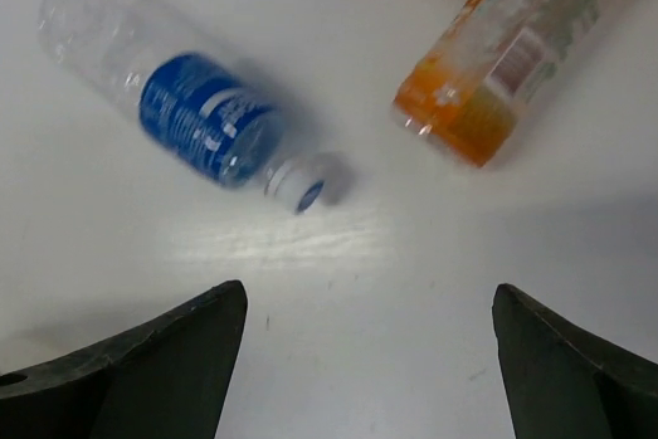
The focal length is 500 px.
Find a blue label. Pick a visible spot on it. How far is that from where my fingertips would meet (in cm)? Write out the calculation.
Where the fingertips would meet: pixel (366, 295), depth ~ 14.9 cm
Blue label: pixel (196, 108), depth ~ 28.2 cm
Ahead = object depth - fingertip depth = 28.2 - 14.9 = 13.3 cm
Right of the fingertips ~ -10.3 cm
Down from the fingertips ~ -8.9 cm
Distance = sqrt(ahead**2 + right**2 + down**2) = sqrt(13.3**2 + (-10.3)**2 + (-8.9)**2) = 19.0 cm
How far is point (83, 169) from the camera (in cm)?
37.6
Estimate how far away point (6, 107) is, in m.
0.389
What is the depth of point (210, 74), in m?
0.290
